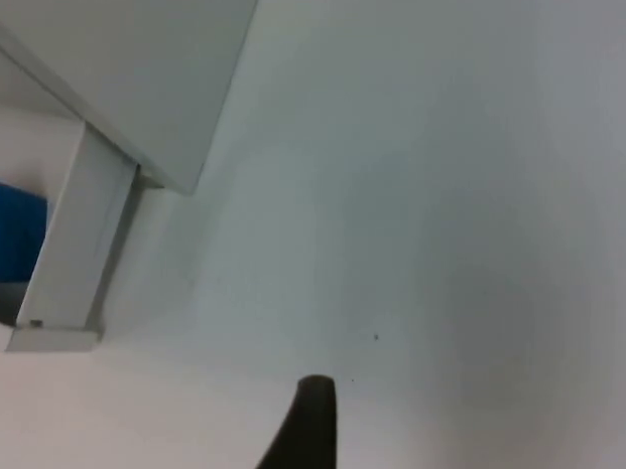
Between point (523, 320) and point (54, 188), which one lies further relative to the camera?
point (54, 188)

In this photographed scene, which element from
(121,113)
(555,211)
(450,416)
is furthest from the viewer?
(555,211)

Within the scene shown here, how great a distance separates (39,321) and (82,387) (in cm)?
6.9

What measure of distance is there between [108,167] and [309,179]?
11.8cm

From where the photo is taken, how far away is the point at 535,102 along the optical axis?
14.63 inches

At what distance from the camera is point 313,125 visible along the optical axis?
0.39 m

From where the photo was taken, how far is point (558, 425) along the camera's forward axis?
1.042ft

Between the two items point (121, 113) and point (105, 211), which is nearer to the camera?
point (121, 113)

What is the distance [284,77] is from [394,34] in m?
0.07

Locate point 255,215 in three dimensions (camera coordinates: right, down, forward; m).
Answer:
(-0.035, -0.011, 0.377)

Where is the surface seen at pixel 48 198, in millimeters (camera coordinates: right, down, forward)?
(-163, -22, 382)

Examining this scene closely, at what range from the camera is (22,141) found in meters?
0.38

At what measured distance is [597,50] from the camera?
375 millimetres

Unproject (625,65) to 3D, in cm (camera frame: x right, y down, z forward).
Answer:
(18.4, -9.9, 37.0)

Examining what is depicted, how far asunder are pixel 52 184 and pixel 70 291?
8.5 cm

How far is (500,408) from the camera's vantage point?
0.32 meters

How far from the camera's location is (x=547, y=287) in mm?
339

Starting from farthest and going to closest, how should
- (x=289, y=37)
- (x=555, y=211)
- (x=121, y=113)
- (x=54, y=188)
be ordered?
(x=289, y=37)
(x=54, y=188)
(x=555, y=211)
(x=121, y=113)

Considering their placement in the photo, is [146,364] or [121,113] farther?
[146,364]

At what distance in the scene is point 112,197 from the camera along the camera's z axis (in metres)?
0.34

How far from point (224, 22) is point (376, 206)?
14.4 centimetres

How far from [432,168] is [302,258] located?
9.4 centimetres

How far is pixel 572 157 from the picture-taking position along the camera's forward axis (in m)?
0.36
